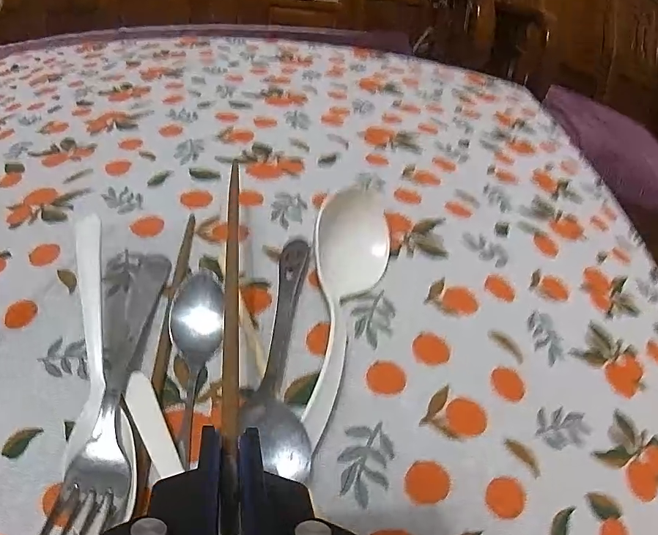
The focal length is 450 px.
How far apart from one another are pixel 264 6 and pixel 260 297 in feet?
3.784

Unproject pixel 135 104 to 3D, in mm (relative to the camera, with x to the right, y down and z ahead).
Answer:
(-183, -169, 402)

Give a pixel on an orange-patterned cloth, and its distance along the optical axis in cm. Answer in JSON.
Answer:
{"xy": [488, 290], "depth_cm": 26.6}

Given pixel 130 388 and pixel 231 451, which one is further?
pixel 130 388

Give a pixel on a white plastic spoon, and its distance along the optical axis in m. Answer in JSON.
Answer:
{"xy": [352, 246], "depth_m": 0.248}

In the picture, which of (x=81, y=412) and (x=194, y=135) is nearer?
(x=81, y=412)

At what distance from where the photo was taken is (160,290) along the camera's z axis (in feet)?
0.743

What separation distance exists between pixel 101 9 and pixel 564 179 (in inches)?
51.63

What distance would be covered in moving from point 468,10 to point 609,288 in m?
0.590

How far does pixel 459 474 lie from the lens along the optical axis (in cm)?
17.7

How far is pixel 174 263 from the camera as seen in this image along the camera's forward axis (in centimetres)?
24.3

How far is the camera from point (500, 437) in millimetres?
193

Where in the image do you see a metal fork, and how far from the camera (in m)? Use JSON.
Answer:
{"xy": [97, 459], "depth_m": 0.147}

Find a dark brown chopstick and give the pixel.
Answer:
(232, 290)

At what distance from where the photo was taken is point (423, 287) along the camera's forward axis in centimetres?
25.7

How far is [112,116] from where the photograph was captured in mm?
380

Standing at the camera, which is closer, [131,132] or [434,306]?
[434,306]

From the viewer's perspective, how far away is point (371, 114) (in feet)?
1.411

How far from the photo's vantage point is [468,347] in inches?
9.05

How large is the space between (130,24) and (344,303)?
1.281m

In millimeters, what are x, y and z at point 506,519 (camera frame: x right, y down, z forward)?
(83, 102, 163)
